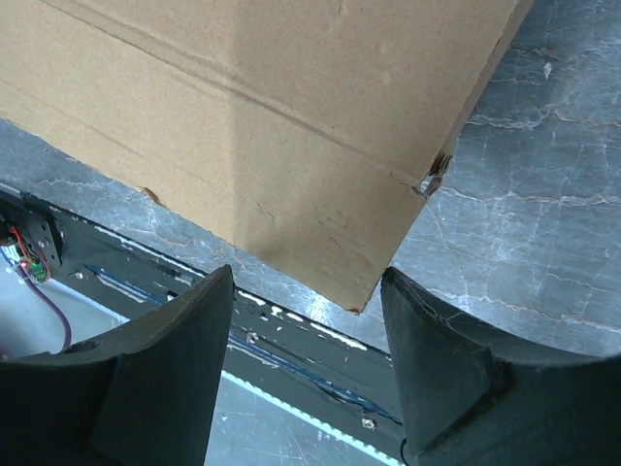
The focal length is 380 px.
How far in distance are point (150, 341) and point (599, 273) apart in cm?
21.4

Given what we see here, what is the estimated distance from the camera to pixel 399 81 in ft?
0.341

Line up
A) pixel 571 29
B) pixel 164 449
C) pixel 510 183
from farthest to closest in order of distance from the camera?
pixel 510 183
pixel 571 29
pixel 164 449

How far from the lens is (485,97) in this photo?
179mm

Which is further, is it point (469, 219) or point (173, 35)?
point (469, 219)

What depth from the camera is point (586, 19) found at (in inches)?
5.95

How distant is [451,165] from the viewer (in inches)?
7.90

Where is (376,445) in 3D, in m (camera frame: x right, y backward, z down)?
(0.058, -0.330, 0.185)

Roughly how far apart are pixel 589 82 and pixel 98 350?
201 mm

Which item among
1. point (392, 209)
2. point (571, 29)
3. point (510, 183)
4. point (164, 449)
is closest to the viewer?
point (164, 449)

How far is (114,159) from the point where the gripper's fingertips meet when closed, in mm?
93

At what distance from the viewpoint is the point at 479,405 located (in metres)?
0.065

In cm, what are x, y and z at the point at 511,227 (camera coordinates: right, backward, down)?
(10.8, -20.1, -0.4)

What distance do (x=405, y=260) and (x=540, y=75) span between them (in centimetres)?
12.2

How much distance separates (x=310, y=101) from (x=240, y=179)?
1.55 inches

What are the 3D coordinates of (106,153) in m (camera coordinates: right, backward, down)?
(-0.085, -0.156, -0.033)

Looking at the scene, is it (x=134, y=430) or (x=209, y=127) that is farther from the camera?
(x=209, y=127)

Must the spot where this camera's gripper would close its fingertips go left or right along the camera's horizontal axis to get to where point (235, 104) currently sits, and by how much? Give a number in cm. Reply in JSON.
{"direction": "left", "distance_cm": 2.3}

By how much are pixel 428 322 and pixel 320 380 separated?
25.9 centimetres

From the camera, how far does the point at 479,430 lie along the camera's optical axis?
6.7 centimetres

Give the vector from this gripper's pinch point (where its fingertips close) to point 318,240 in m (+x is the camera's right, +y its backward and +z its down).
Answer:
(0.005, 0.014, -0.015)

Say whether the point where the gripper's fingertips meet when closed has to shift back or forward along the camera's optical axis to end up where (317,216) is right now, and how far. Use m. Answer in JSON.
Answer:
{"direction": "back", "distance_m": 0.018}

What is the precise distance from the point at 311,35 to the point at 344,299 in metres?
0.090

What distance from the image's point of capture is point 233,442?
0.456 meters

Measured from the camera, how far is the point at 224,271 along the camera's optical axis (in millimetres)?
138

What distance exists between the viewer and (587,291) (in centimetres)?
19.8

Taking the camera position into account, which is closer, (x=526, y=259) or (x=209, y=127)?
(x=209, y=127)
